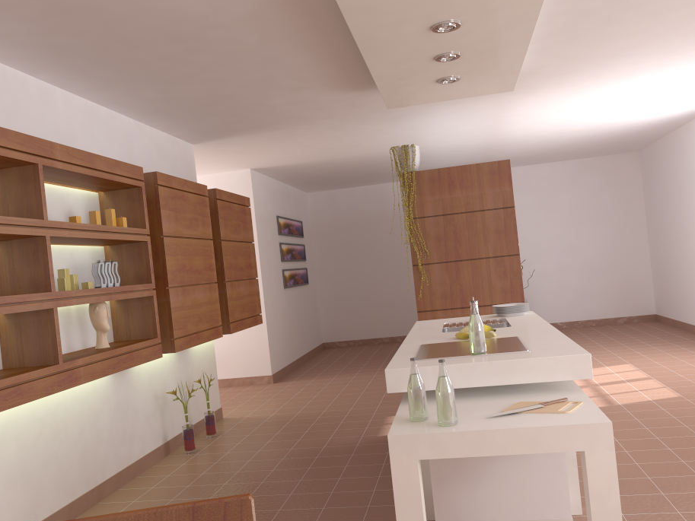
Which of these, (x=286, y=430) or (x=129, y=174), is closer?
(x=129, y=174)

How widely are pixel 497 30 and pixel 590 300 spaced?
24.3 feet

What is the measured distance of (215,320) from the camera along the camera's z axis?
17.0 ft

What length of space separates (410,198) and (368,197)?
4.87 m

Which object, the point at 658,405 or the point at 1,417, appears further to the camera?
the point at 658,405

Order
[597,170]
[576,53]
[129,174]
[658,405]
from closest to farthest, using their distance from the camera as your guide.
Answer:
[129,174] → [576,53] → [658,405] → [597,170]

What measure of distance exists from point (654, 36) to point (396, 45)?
1.90 metres

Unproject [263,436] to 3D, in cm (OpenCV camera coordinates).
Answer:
(-66, 137, 524)

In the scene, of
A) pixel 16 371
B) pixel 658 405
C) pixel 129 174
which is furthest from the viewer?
pixel 658 405

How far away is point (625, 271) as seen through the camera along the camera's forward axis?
9.99 meters

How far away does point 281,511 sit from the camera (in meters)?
3.52

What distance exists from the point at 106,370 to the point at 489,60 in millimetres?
2769

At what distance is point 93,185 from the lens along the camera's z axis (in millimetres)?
3933

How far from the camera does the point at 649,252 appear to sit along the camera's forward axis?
32.6ft

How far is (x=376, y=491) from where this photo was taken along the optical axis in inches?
145

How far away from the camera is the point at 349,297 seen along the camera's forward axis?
10656 mm

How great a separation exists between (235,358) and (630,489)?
526 cm

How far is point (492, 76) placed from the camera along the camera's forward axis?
434 centimetres

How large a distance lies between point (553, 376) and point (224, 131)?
387 centimetres

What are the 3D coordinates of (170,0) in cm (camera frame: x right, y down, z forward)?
(-79, -115, 300)

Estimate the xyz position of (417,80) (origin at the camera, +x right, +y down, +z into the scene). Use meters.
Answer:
(0.44, -1.13, 4.24)

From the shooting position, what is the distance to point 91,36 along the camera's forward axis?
3314mm

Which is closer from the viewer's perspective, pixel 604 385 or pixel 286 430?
pixel 286 430
